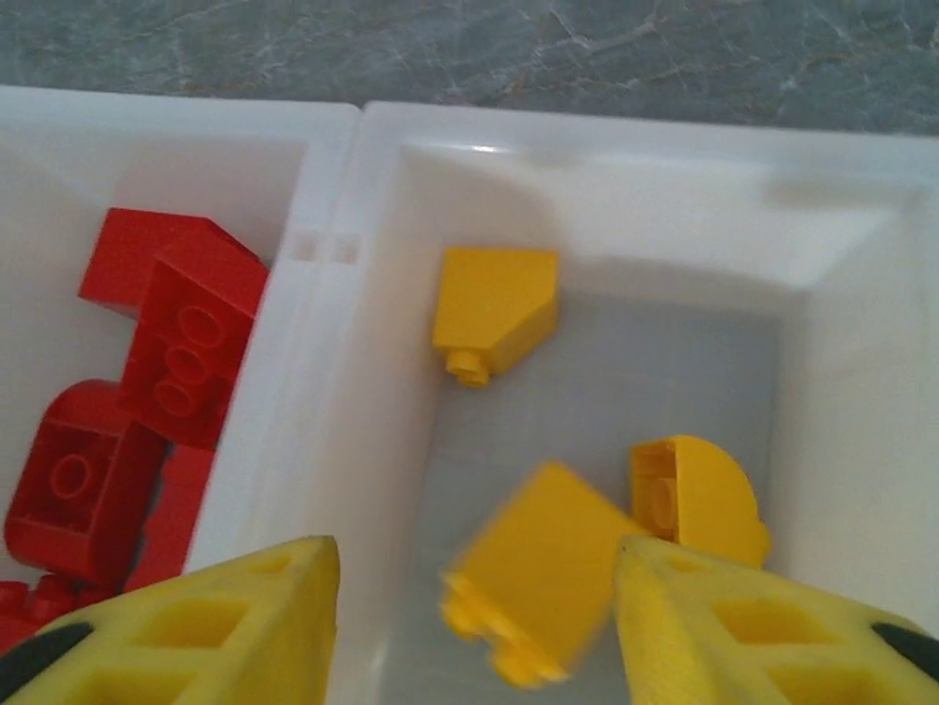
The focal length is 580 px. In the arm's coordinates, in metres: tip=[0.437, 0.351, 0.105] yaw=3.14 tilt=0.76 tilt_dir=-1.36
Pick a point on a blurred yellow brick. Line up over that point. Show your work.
Blurred yellow brick: at (536, 588)
Where the gripper would land: (512, 550)
Error right in the image ~ 0.005 m
Error up in the image ~ -0.008 m
Image right, in the arm's axes = (cos(yaw), sin(yaw)) = (cos(3.14), sin(3.14)) = (-1.000, 0.002)
Image up, in the arm's axes = (-sin(yaw), cos(yaw)) = (-0.002, -1.000)
Move = error right * image right + error up * image up = 0.005 * (-1.000, 0.002) + (-0.008) * (-0.002, -1.000) = (-0.005, 0.008) m
Goal = tip + move = (0.437, 0.351) + (-0.005, 0.008) = (0.432, 0.359) m
Distance to move = sqrt((-0.005)**2 + 0.008**2) = 0.009 m
Lined up to begin with (within 0.02 m)? 0.009 < 0.02, so yes
